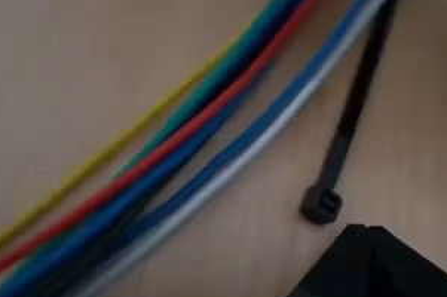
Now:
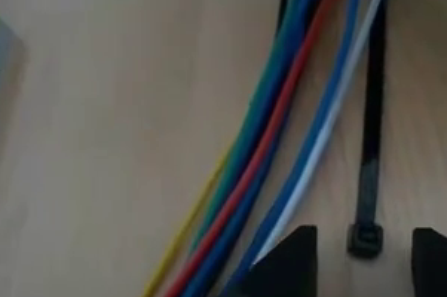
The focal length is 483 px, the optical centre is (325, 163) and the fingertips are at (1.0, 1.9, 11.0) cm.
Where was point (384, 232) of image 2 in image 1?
[342, 204]
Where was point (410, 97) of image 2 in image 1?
[398, 86]
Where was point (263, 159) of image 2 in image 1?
[244, 87]
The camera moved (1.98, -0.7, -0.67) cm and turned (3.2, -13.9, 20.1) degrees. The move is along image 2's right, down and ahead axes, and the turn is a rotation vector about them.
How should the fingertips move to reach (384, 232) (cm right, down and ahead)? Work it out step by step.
In image 1: (342, 204)
Lens distortion: small
With the camera's turn undone = (342, 204) rotated by (-3.2, 13.9, -20.1) degrees = (480, 203)
Shift in x = 480 - 384 = 96 px
Pixels from centre = 480 - 325 = 155 px
Depth = (focal length * move right - pixels from centre * move ahead) / shift = (483 * 1.98 - 155 * (-0.67)) / 96 = (956.34 - (-103.85)) / 96 = 1060.19 / 96 = 11.0 cm
Right of the camera = (x - centre x) * depth / focal length = (384 - 325) * 11.0 / 483 = 1.3 cm
Down from the camera = (y - centre y) * depth / focal length = (232 - 163) * 11.0 / 483 = 1.6 cm
From the fingertips = (right, down, depth) - fingertips = (1.3, 1.6, 11.0) - (1.0, 1.9, 11.0) = (0.3, -0.3, 0.0) cm
Between the fingers? yes
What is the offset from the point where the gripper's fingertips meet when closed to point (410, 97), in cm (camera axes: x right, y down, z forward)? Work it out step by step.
In image 1: (398, 86)
Lens distortion: small
With the camera's turn undone = (398, 86) rotated by (-3.2, 13.9, -20.1) degrees = (492, 67)
Shift in x = 492 - 410 = 82 px
Pixels from centre = 492 - 325 = 167 px
Depth = (focal length * move right - pixels from centre * move ahead) / shift = (483 * 1.98 - 167 * (-0.67)) / 82 = (956.34 - (-111.89)) / 82 = 1068.23 / 82 = 13.0 cm
Right of the camera = (x - centre x) * depth / focal length = (410 - 325) * 13.0 / 483 = 2.3 cm
Down from the camera = (y - centre y) * depth / focal length = (97 - 163) * 13.0 / 483 = -1.8 cm
From the fingertips = (right, down, depth) - fingertips = (2.3, -1.8, 13.0) - (1.0, 1.9, 11.0) = (1.3, -3.7, 2.0) cm
Between the fingers? no
